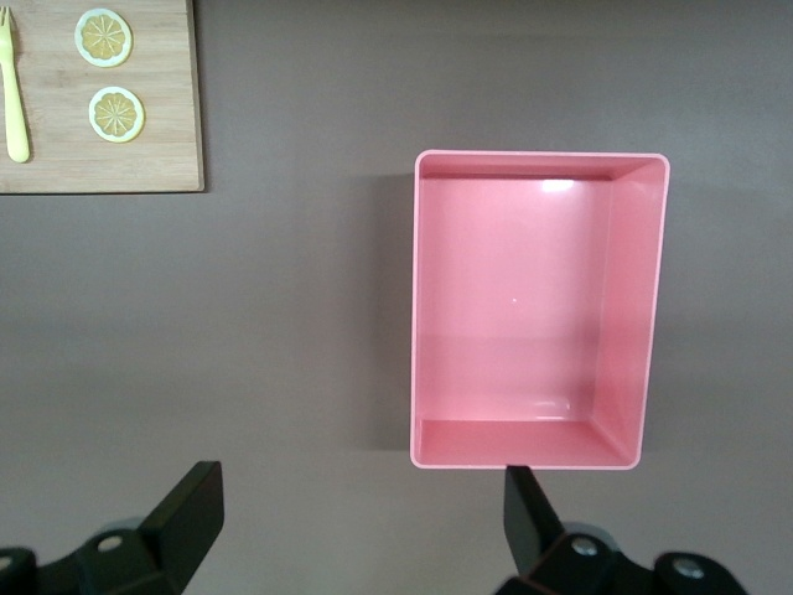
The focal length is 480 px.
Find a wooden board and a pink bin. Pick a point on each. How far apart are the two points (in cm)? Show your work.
Wooden board: at (72, 161), depth ~ 53.7 cm
Pink bin: at (538, 244), depth ~ 56.3 cm
Gap in the image plane ~ 54.1 cm
Depth gap = 56.3 - 53.7 = 2.6 cm
Distance = sqrt(gap in the image plane**2 + depth gap**2) = sqrt(54.1**2 + 2.6**2) = 54.2 cm
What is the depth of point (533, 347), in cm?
58.3
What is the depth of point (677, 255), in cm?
56.5
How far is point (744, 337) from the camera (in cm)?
58.0
